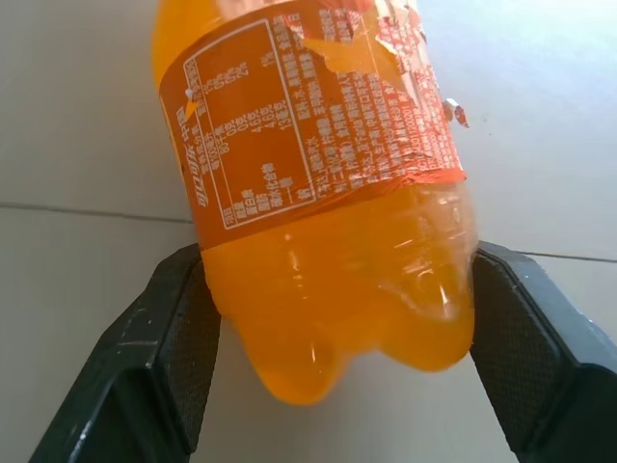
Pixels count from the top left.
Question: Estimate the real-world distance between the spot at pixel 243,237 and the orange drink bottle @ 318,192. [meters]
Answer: about 0.016 m

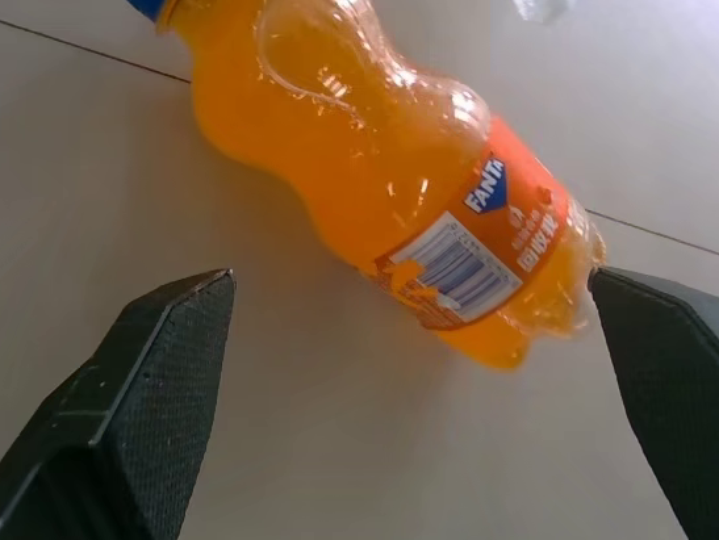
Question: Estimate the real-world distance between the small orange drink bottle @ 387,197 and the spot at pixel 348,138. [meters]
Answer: about 0.018 m

